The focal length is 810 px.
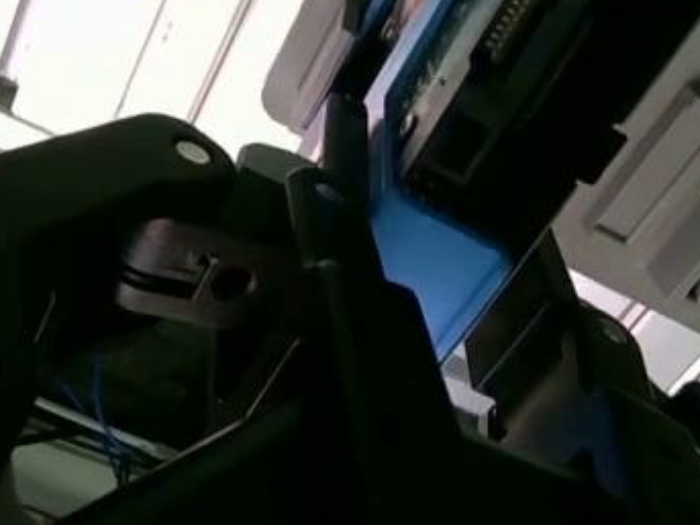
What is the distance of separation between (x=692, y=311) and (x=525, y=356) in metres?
0.20

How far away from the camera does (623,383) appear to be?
110mm

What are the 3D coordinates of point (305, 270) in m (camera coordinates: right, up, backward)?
(-0.005, -0.001, -0.097)

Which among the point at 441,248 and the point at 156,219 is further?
the point at 441,248

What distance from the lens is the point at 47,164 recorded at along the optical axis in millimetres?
94

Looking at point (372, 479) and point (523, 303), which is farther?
point (523, 303)

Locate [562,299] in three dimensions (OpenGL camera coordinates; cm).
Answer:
(3.3, -0.6, -12.5)

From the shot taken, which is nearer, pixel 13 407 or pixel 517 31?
pixel 13 407

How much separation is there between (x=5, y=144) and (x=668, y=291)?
232 mm

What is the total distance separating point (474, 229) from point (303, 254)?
3.2cm

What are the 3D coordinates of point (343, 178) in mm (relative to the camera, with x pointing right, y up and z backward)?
(-1, 12, -120)

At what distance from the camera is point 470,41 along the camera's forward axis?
113 millimetres

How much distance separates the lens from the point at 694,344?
0.31 metres

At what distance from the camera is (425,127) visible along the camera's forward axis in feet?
0.39

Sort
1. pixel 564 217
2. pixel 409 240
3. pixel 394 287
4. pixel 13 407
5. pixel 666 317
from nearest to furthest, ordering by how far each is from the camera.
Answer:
pixel 13 407
pixel 394 287
pixel 409 240
pixel 564 217
pixel 666 317

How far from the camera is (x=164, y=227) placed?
100 mm

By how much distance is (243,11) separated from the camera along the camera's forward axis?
9.94 inches

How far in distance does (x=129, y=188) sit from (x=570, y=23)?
0.06 m

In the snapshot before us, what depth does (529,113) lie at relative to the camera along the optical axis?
110 millimetres

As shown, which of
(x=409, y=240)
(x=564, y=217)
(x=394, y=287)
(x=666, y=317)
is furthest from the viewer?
(x=666, y=317)

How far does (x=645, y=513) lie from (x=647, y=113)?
0.20m

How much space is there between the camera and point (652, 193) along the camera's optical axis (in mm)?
264
